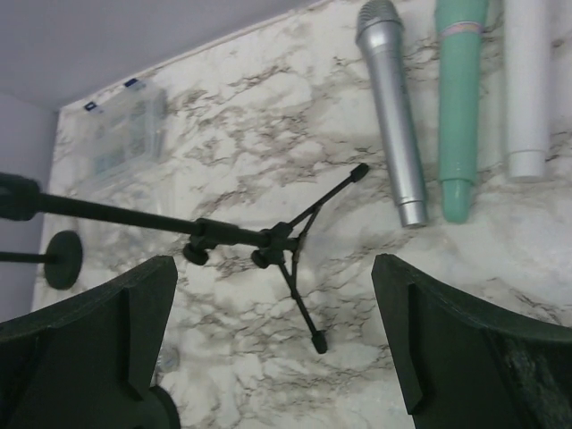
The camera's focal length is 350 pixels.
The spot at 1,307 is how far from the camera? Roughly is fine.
Around 0.68 m.
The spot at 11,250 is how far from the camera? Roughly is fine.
Around 0.70 m.
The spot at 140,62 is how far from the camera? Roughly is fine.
Around 0.60 m.
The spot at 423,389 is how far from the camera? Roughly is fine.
Around 0.10 m.
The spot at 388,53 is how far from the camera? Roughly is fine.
Around 0.34 m.
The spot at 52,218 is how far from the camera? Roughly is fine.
Around 0.70 m.
